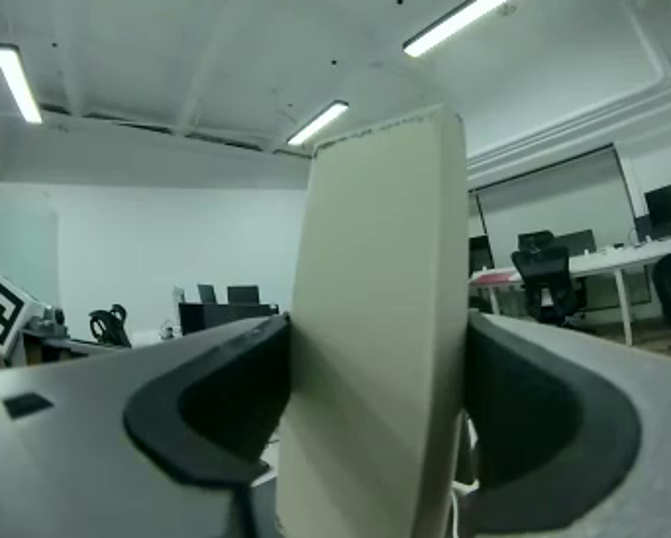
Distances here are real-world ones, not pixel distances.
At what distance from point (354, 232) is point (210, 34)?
10.376 ft

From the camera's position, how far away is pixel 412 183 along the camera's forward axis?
0.079 meters

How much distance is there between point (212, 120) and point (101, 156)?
1697 mm

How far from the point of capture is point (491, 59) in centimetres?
247.9

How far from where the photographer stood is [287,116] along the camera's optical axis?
4.050 meters

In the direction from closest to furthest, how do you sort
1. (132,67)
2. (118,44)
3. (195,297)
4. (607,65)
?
1. (607,65)
2. (118,44)
3. (132,67)
4. (195,297)

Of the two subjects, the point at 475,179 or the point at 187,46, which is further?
the point at 475,179

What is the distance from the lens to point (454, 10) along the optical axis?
146.3cm

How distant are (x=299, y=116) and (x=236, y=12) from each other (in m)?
2.292

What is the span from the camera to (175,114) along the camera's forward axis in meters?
3.667

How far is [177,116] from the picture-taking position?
145.66 inches

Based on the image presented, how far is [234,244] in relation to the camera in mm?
4418

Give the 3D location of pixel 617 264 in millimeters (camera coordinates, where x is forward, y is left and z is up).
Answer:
(1851, -2261, -138)

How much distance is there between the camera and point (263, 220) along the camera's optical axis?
473.0 centimetres

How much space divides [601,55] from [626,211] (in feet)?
5.212

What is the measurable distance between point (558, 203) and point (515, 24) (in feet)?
6.730

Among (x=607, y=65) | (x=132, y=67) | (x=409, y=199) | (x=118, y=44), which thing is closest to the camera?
(x=409, y=199)

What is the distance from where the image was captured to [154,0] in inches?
66.22

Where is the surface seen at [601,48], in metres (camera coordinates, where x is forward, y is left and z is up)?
(1.543, -2.496, 1.854)

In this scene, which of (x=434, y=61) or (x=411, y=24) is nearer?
(x=411, y=24)

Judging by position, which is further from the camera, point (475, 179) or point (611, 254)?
point (475, 179)

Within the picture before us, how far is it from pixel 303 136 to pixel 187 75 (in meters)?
1.624

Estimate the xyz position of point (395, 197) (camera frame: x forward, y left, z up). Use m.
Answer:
(0.082, -0.017, 0.020)
